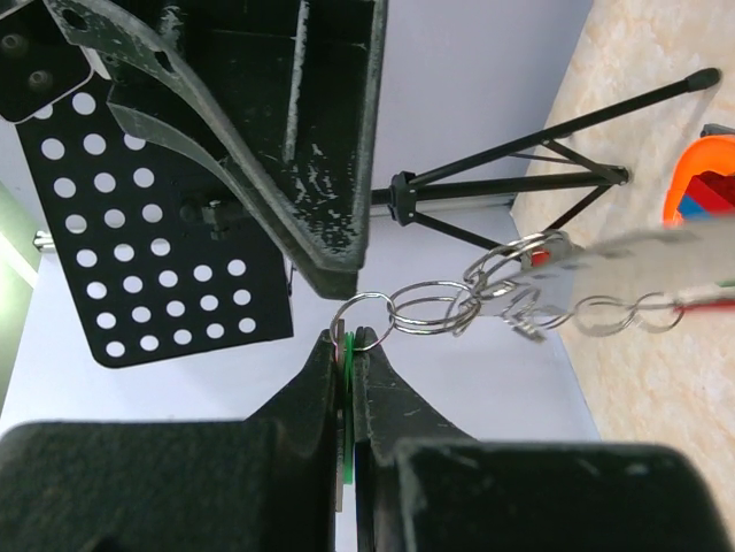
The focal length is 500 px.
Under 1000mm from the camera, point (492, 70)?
Yes.
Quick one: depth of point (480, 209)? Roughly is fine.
Its depth is about 1044mm.
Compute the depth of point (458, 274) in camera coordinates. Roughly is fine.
It's roughly 961mm from the lens.
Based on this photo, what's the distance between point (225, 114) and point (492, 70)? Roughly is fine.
Around 729mm, point to point.
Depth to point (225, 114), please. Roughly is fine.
The camera is 147mm from point (225, 114).
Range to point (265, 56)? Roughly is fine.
153mm, roughly.
